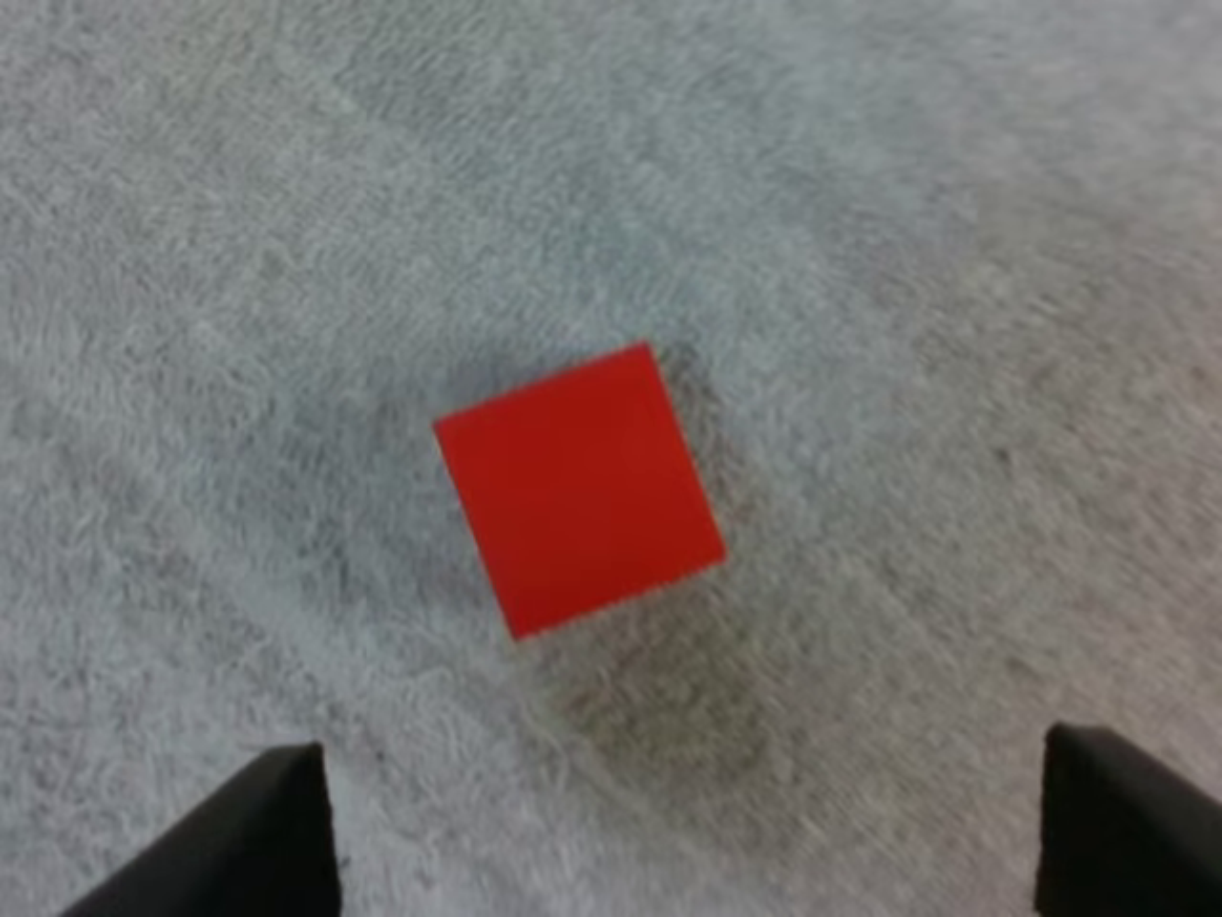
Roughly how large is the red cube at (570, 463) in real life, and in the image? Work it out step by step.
Real size ≈ 3.8 cm
Opposite edges: (540, 383), (621, 599)
Size in the image = √((621 - 540)² + (599 - 383)²) = 231 px
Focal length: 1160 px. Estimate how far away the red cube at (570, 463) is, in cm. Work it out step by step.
Depth = focal length × real size / size in the image = 1160 × 3.8 / 231 = 19.1 cm
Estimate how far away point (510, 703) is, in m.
0.23
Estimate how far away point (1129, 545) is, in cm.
23.5
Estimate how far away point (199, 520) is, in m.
0.23
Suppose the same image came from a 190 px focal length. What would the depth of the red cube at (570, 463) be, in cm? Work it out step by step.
Depth = focal length × real size / size in the image = 190 × 3.8 / 231 = 3.1 cm
